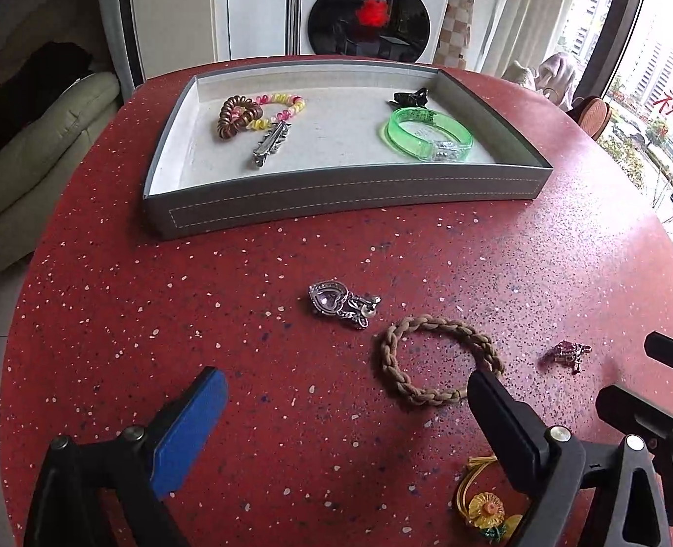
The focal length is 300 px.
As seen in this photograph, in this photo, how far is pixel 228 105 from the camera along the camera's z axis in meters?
0.224

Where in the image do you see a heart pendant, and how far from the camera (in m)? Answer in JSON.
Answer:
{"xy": [338, 302], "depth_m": 0.144}

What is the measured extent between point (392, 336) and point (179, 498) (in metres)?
0.124

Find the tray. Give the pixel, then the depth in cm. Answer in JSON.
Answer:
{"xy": [343, 205], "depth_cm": 17.9}

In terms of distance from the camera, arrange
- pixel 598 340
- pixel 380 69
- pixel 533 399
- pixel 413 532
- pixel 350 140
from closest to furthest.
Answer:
pixel 413 532
pixel 533 399
pixel 598 340
pixel 350 140
pixel 380 69

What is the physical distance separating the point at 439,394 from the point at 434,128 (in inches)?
9.40

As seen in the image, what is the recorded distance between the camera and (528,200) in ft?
0.706

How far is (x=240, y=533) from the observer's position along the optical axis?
0.281ft

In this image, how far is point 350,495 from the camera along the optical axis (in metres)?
0.099

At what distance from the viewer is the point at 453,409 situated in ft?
0.400

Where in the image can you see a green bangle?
(423, 134)

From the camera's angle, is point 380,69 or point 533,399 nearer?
point 533,399

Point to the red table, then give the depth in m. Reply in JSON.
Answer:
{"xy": [146, 321], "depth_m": 0.136}

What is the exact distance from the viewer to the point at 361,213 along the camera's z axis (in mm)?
186

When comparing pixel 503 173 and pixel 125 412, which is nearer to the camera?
pixel 125 412

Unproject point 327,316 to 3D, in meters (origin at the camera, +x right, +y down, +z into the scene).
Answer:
(-0.004, 0.021, 0.145)

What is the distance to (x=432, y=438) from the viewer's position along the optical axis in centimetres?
11.4

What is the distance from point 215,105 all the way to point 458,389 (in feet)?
1.068

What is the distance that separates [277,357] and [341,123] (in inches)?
8.02

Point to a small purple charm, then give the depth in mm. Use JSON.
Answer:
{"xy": [565, 354], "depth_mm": 134}

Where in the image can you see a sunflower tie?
[485,508]

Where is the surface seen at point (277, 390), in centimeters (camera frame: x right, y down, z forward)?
(-2.6, 5.1, 12.4)

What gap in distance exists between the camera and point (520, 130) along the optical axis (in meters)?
0.303
